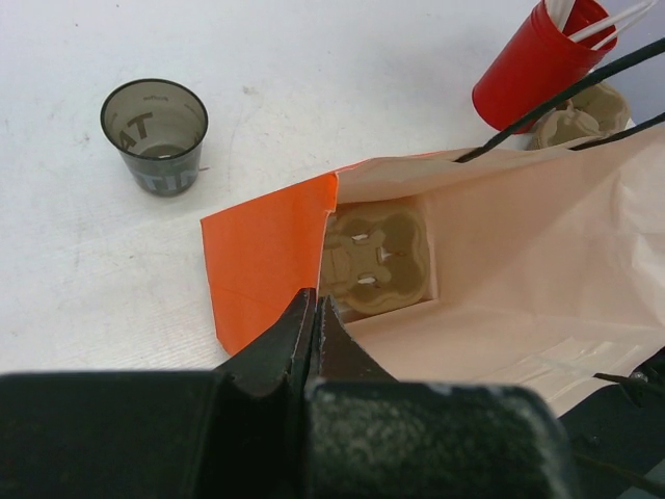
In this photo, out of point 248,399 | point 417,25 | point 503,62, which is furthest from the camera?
point 417,25

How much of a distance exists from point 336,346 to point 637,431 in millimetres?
550

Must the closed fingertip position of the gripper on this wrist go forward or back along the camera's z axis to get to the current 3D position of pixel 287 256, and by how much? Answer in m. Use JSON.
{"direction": "forward", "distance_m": 0.025}

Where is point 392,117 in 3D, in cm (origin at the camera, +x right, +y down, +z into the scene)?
(8.4, -18.4, 55.2)

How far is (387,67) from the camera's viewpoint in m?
0.586

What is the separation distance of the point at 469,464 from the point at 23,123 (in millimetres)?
531

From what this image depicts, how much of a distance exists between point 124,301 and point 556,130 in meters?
0.579

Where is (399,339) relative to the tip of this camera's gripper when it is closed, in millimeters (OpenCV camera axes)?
(64, 56, 201)

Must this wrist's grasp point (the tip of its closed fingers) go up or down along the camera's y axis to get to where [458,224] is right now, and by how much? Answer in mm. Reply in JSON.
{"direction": "up", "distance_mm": 45}

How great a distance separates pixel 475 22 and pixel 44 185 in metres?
0.678

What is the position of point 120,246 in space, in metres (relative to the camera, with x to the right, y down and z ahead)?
(-0.206, -0.007, 0.398)

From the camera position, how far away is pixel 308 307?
12.3 centimetres

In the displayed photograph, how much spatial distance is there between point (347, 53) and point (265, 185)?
10.02 inches

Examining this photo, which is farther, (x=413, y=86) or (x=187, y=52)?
(x=413, y=86)

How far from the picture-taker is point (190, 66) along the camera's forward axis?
0.500m

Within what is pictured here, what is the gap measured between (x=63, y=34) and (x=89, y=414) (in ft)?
1.935

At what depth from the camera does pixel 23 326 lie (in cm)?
35.2

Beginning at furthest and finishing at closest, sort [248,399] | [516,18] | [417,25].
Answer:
[516,18]
[417,25]
[248,399]

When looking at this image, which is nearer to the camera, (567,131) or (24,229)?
(24,229)

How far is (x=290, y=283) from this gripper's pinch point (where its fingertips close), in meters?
0.027

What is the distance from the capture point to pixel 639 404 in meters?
0.481

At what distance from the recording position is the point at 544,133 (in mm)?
536

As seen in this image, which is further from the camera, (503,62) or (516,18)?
(516,18)

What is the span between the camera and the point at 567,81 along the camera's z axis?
50.6cm

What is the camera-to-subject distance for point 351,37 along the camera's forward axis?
59.1 centimetres

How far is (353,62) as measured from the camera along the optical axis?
573mm

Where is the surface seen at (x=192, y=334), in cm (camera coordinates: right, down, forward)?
(-13.0, 7.6, 38.5)
